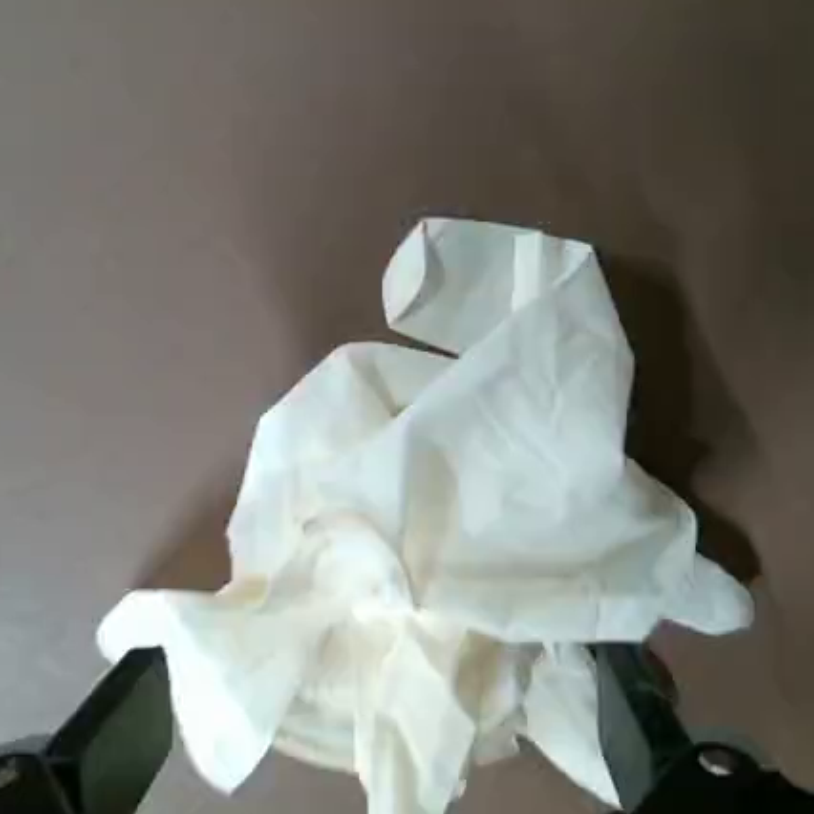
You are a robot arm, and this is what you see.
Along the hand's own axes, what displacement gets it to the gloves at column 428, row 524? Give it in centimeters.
You'd move 1 centimeter to the right, 3 centimeters up and 0 centimeters back.
